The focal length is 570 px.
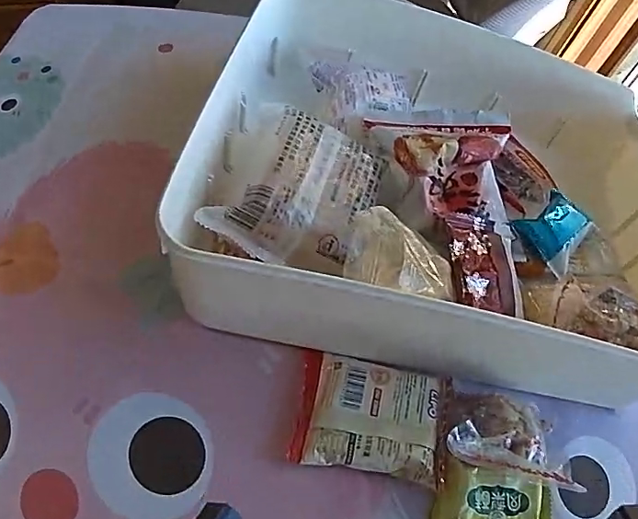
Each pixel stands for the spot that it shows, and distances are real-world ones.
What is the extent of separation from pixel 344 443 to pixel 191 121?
25.5cm

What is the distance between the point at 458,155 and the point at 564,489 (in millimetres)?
217

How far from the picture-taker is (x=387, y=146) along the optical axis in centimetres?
35.5

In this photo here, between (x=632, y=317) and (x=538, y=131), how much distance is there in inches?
8.03

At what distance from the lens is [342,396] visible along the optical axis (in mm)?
296

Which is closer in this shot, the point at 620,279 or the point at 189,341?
the point at 189,341

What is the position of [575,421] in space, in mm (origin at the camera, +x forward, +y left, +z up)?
(323, -162, -101)

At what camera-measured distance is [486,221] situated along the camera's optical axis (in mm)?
337

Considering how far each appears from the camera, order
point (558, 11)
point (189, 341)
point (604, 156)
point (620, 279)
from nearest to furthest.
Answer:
point (189, 341), point (620, 279), point (604, 156), point (558, 11)

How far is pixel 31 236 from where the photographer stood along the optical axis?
0.333 meters

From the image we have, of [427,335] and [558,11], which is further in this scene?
[558,11]

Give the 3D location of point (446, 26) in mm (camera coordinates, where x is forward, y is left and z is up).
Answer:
(386, -86, 175)

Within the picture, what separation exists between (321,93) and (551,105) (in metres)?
0.182

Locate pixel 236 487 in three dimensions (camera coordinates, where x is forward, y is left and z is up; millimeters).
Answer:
(273, 45, -114)

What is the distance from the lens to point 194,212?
0.299 meters

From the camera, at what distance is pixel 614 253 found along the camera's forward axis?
0.383 metres

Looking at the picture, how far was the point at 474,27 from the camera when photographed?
0.382 meters

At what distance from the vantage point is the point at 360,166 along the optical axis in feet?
1.110

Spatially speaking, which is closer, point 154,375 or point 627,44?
point 154,375

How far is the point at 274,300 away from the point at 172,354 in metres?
0.080

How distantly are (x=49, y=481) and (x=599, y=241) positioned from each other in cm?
38.9

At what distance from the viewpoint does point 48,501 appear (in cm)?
25.2

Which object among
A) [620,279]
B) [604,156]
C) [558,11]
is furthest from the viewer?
[558,11]
